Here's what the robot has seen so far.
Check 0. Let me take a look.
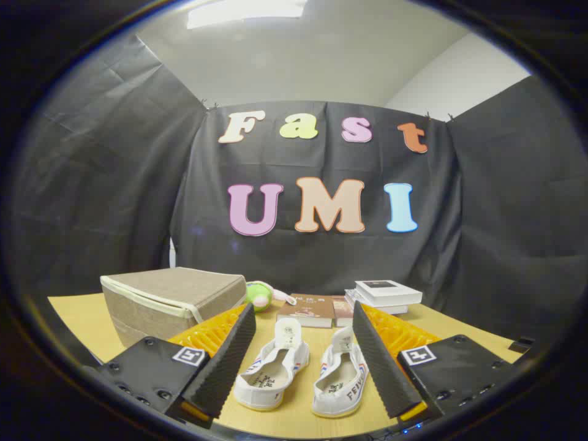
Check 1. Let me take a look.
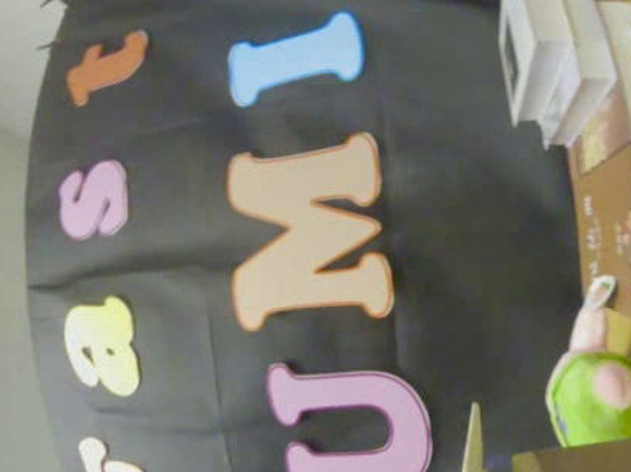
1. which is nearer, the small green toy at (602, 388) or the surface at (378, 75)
The small green toy at (602, 388).
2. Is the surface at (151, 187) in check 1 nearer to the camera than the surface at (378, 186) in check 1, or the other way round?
Pretty sure it's the surface at (378, 186) in check 1.
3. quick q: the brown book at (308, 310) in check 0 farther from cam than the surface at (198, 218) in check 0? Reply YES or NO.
NO
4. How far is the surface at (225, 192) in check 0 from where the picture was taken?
Approximately 108.4 cm.
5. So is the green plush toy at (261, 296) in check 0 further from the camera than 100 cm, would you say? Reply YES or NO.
NO
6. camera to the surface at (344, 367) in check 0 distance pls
About 23.9 cm from the camera.
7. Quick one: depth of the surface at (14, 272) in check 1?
Close to 131.5 cm.
